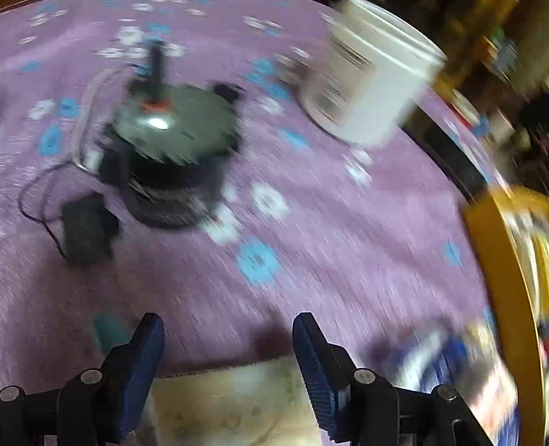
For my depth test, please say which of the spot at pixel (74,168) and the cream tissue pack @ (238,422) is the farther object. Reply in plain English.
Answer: In this photo, of the spot at pixel (74,168) and the cream tissue pack @ (238,422), the more distant one is the spot at pixel (74,168).
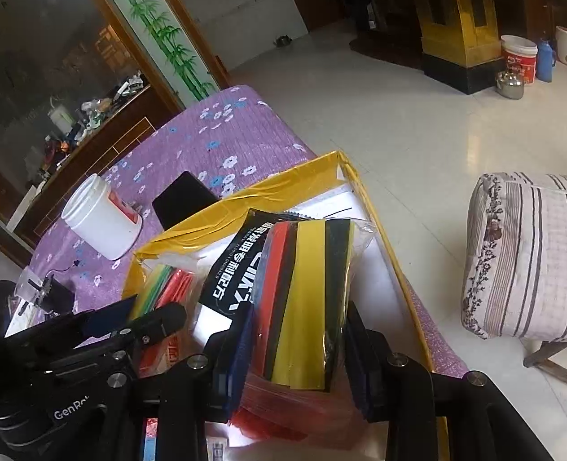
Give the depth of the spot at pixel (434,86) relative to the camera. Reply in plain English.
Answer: The camera sees the spot at pixel (434,86) at a depth of 62.6 inches.
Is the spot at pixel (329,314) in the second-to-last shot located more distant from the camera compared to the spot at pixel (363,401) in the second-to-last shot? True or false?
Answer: true
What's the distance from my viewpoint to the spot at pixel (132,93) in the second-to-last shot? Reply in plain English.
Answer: The camera's distance to the spot at pixel (132,93) in the second-to-last shot comes out to 4.6 inches.
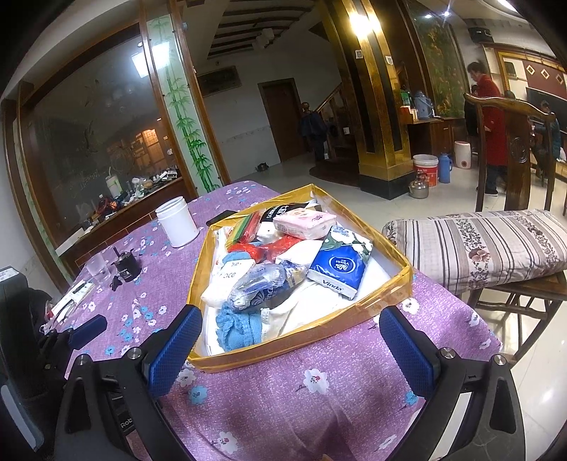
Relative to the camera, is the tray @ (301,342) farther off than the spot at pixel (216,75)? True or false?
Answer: false
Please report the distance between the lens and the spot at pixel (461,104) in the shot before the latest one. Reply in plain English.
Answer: From the lens, the spot at pixel (461,104) in the shot before the latest one is about 53.8 inches away.
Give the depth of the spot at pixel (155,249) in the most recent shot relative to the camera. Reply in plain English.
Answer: The spot at pixel (155,249) in the most recent shot appears at a camera distance of 21.5 inches.
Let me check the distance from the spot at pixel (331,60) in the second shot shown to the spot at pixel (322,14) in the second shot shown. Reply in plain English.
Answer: The 3D distance between the spot at pixel (331,60) in the second shot shown and the spot at pixel (322,14) in the second shot shown comes to 82.0 inches.
